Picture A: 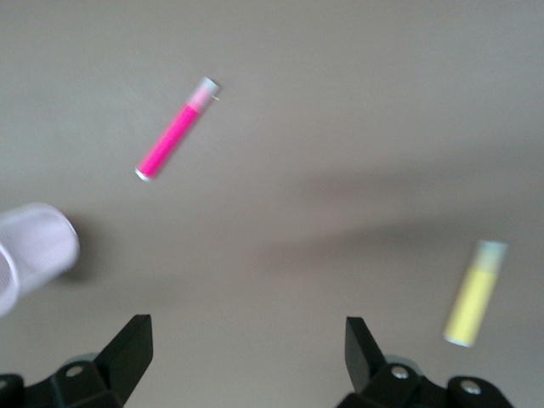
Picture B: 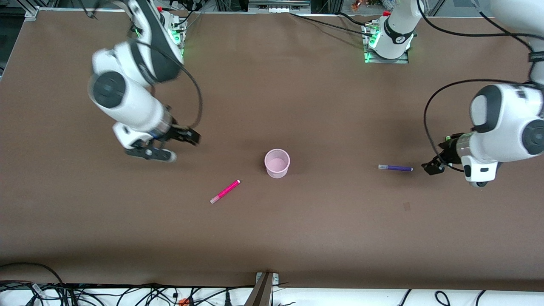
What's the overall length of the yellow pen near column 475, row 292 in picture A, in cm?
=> 13.6
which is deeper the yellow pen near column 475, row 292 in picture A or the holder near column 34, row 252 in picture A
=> yellow pen
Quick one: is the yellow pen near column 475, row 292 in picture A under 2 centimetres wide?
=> no
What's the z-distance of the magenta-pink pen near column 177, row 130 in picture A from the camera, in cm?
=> 36.3
